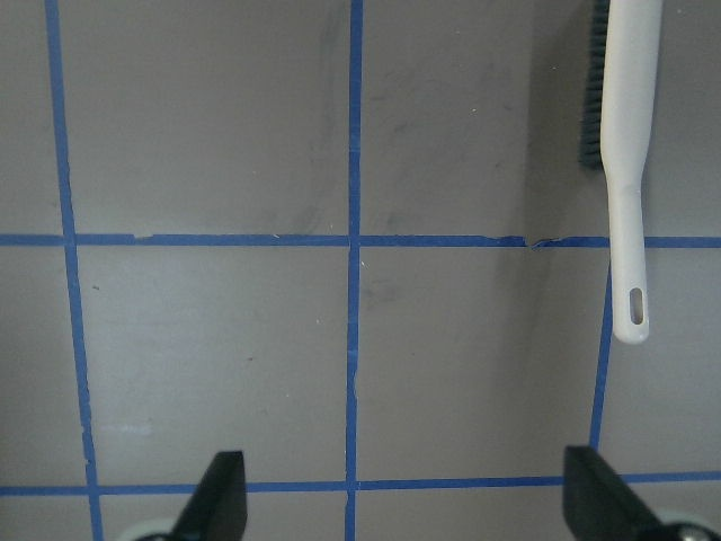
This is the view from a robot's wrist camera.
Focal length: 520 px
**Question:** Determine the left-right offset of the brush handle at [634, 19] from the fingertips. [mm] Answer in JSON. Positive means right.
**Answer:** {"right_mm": 188}

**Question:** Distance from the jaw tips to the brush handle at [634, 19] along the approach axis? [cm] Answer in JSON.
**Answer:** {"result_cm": 25.2}

